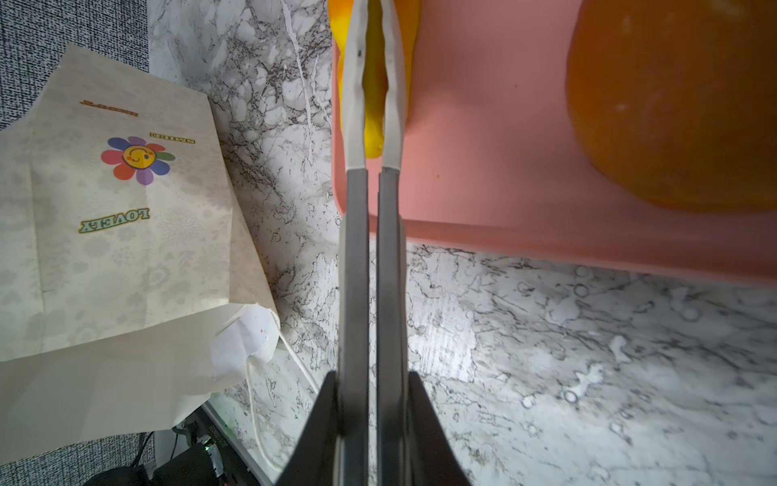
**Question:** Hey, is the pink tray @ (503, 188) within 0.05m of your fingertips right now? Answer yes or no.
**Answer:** no

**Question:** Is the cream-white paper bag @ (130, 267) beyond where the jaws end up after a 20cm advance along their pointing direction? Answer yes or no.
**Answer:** no

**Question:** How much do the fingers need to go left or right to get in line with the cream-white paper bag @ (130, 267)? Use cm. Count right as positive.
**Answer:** -15.5

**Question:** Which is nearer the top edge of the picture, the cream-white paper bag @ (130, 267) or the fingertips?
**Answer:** the cream-white paper bag @ (130, 267)

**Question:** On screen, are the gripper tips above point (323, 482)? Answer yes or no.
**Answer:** yes

